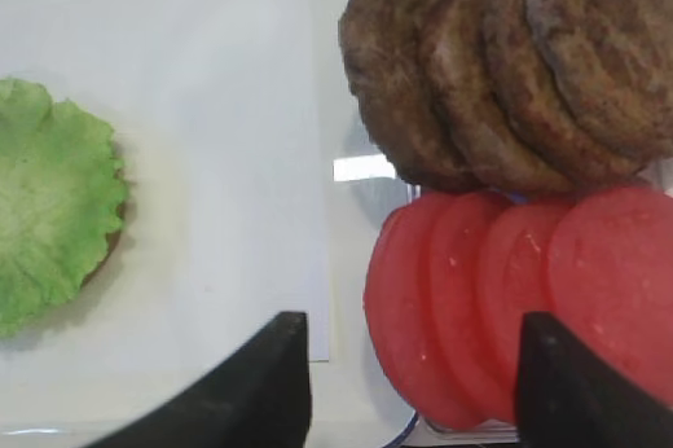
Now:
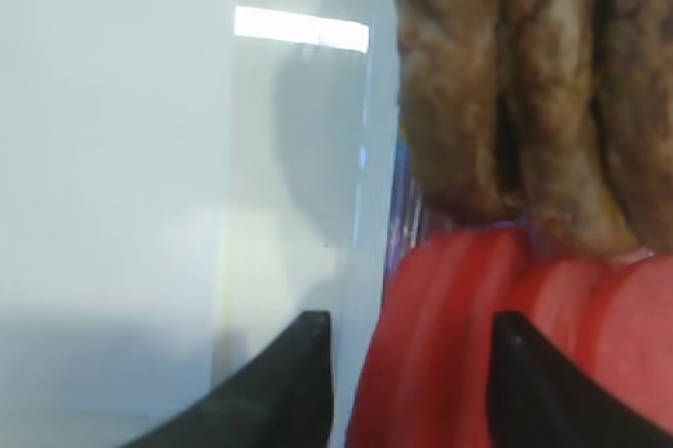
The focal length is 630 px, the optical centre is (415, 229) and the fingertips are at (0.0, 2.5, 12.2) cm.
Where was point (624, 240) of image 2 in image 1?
[550, 177]
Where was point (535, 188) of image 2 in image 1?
[469, 154]
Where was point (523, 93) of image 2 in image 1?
[438, 100]
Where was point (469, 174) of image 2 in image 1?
[412, 151]
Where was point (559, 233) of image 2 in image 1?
[497, 180]
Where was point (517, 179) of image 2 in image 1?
[459, 153]
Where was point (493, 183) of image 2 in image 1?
[447, 159]
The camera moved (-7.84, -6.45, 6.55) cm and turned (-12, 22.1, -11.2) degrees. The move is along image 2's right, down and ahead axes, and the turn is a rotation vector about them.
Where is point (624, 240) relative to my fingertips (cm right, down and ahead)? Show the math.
Same point in image 1: (550, 177)
Lens distortion: small
Corrected for the turn = (550, 177) rotated by (12, -22.1, 11.2) degrees = (326, 44)
Parallax in x = 326 - 624 = -298 px
Pixels from centre = 326 - 415 = -89 px
Depth = (focal length × move right - pixels from centre × move ahead) / parallax = (630 × (-7.84) - (-89) × 6.55) / (-298) = (-4939.2 - (-582.95)) / (-298) = -4356.25 / (-298) = 14.6 cm
Right of the camera = (x - centre x) × depth / focal length = (624 - 415) × 14.6 / 630 = 4.8 cm
Down from the camera = (y - centre y) × depth / focal length = (240 - 229) × 14.6 / 630 = 0.3 cm
Offset = (right, down, depth) - fingertips = (4.8, 0.3, 14.6) - (0.0, 2.5, 12.2) = (4.8, -2.2, 2.4) cm
Between the fingers? no
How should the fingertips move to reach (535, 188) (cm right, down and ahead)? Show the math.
Same point in image 1: (469, 154)
Lens distortion: small
Corrected for the turn = (469, 154) rotated by (12, -22.1, 11.2) degrees = (246, -4)
Parallax in x = 246 - 535 = -289 px
Pixels from centre = 246 - 415 = -169 px
Depth = (focal length × move right - pixels from centre × move ahead) / parallax = (630 × (-7.84) - (-169) × 6.55) / (-289) = (-4939.2 - (-1106.95)) / (-289) = -3832.25 / (-289) = 13.3 cm
Right of the camera = (x - centre x) × depth / focal length = (535 - 415) × 13.3 / 630 = 2.5 cm
Down from the camera = (y - centre y) × depth / focal length = (188 - 229) × 13.3 / 630 = -0.9 cm
Offset = (right, down, depth) - fingertips = (2.5, -0.9, 13.3) - (0.0, 2.5, 12.2) = (2.5, -3.4, 1.1) cm
Between the fingers? no
